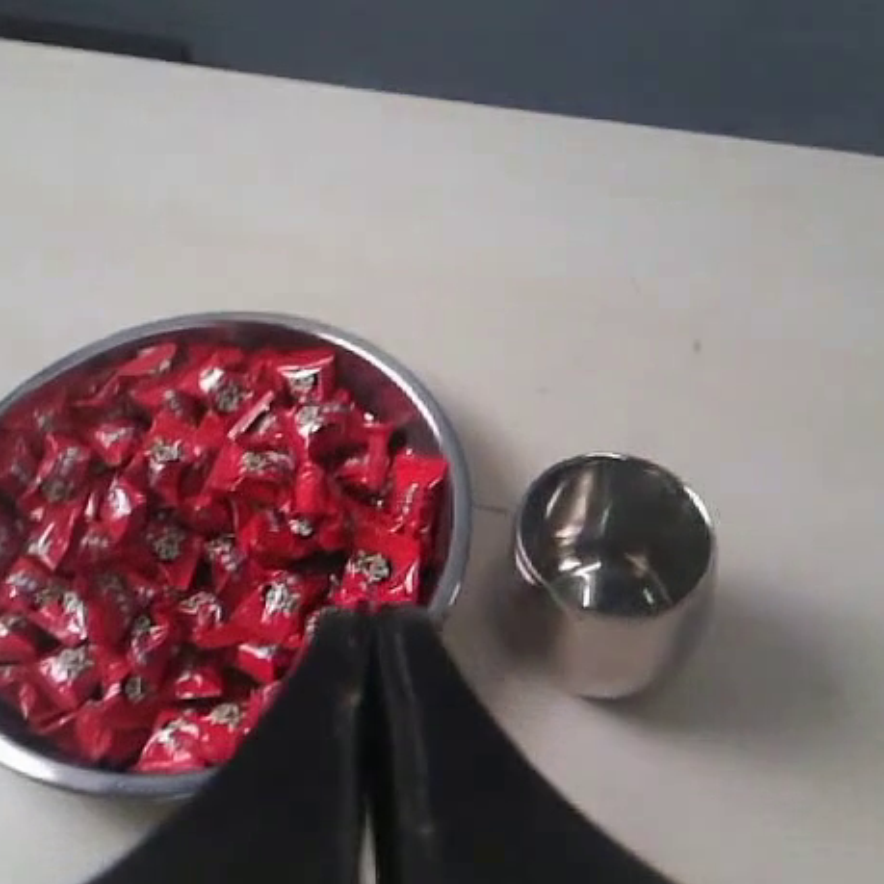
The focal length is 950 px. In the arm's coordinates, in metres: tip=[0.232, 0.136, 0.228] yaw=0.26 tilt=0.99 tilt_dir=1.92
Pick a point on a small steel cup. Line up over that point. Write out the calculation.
Small steel cup: at (615, 538)
Going straight down, the gripper lands: below the image
Gap right in the image ≈ 0.069 m
Gap up in the image ≈ 0.137 m
Image right, in the arm's axes = (cos(yaw), sin(yaw)) = (cos(0.26), sin(0.26)) = (0.966, 0.257)
Image up, in the arm's axes = (-sin(yaw), cos(yaw)) = (-0.257, 0.966)
Move = gap right * image right + gap up * image up = 0.069 * (0.966, 0.257) + 0.137 * (-0.257, 0.966) = (0.031, 0.150) m
Target = tip + move = (0.232, 0.136) + (0.031, 0.150) = (0.263, 0.286) m
Distance to move = sqrt(0.031^2 + 0.150^2) = 0.153 m
Already lined up (within 0.02 m)? 0.153 >= 0.02, so no
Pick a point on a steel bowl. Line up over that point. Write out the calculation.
Steel bowl: at (378, 380)
Going straight down, the gripper lands: below the image
Gap right in the image ≈ -0.026 m
Gap up in the image ≈ 0.229 m
Image right, in the arm's axes = (cos(yaw), sin(yaw)) = (cos(0.26), sin(0.26)) = (0.966, 0.257)
Image up, in the arm's axes = (-sin(yaw), cos(yaw)) = (-0.257, 0.966)
Move = gap right * image right + gap up * image up = -0.026 * (0.966, 0.257) + 0.229 * (-0.257, 0.966) = (-0.084, 0.215) m
Target = tip + move = (0.232, 0.136) + (-0.084, 0.215) = (0.148, 0.351) m
Distance to move = sqrt((-0.084)^2 + 0.215^2) = 0.231 m
Already lined up (within 0.02 m)? 0.231 >= 0.02, so no
